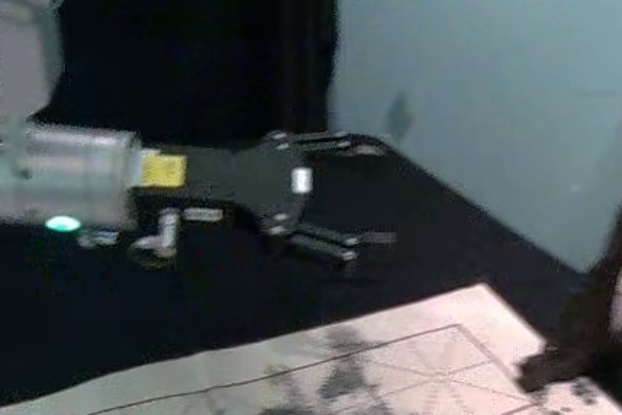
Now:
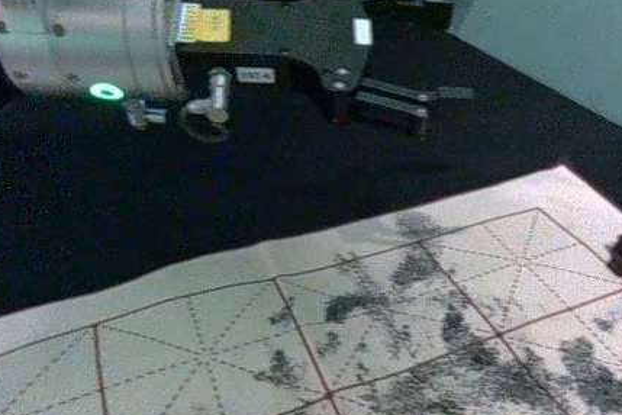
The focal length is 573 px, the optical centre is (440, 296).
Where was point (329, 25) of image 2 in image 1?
[272, 174]
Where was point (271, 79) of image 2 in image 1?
[216, 217]
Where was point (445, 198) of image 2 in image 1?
[373, 312]
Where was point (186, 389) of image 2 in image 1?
out of view
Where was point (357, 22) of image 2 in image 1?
[297, 172]
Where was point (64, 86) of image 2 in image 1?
[24, 218]
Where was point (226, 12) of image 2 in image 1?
[181, 159]
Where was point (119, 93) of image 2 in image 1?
[75, 225]
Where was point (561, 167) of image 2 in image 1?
[481, 285]
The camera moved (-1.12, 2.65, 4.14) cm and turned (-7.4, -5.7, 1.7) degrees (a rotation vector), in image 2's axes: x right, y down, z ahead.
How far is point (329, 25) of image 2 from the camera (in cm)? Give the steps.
Match in image 1: (272, 174)
Lens distortion: small
With the camera's turn undone = (272, 174) rotated by (7.4, 5.7, -1.7) degrees = (323, 102)
Parallax in y = 102 - 25 = 77 px
Pixels from centre = 102 - 296 = -194 px
Depth = (focal length × move down - pixels from centre × move ahead) / parallax = (573 × 2.65 - (-194) × 4.14) / 77 = (1518.45 - (-803.16)) / 77 = 2321.61 / 77 = 30.2 cm
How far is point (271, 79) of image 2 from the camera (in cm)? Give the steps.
Match in image 1: (216, 217)
Lens distortion: small
With the camera's turn undone = (216, 217) rotated by (7.4, 5.7, -1.7) degrees = (271, 150)
Parallax in y = 150 - 79 = 71 px
Pixels from centre = 150 - 296 = -146 px
Depth = (focal length × move down - pixels from centre × move ahead) / parallax = (573 × 2.65 - (-146) × 4.14) / 71 = (1518.45 - (-604.44)) / 71 = 2122.89 / 71 = 29.9 cm
